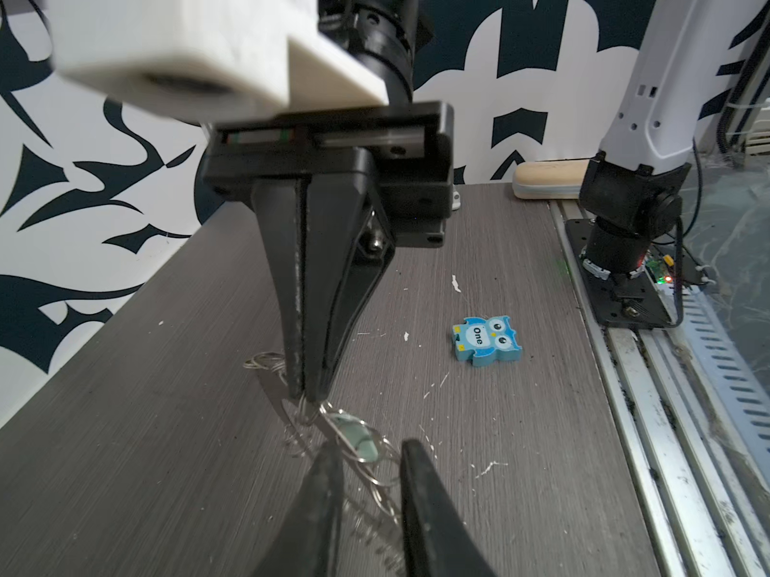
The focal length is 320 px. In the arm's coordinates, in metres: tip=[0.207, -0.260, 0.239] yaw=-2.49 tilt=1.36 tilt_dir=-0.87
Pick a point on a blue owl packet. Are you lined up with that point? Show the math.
Blue owl packet: at (485, 339)
Going straight down, the gripper lands: below the picture
Gap right in the picture: about 0.097 m
Gap up in the picture: about 0.200 m
Picture right, in the arm's axes = (cos(yaw), sin(yaw)) = (cos(-2.49), sin(-2.49)) = (-0.795, -0.606)
Picture up, in the arm's axes = (-sin(yaw), cos(yaw)) = (0.606, -0.795)
Move = gap right * picture right + gap up * picture up = 0.097 * (-0.795, -0.606) + 0.200 * (0.606, -0.795) = (0.044, -0.218) m
Target = tip + move = (0.207, -0.260) + (0.044, -0.218) = (0.251, -0.478) m
Distance to move = sqrt(0.044^2 + (-0.218)^2) = 0.222 m
Lined up (within 0.02 m)? 0.222 >= 0.02, so no
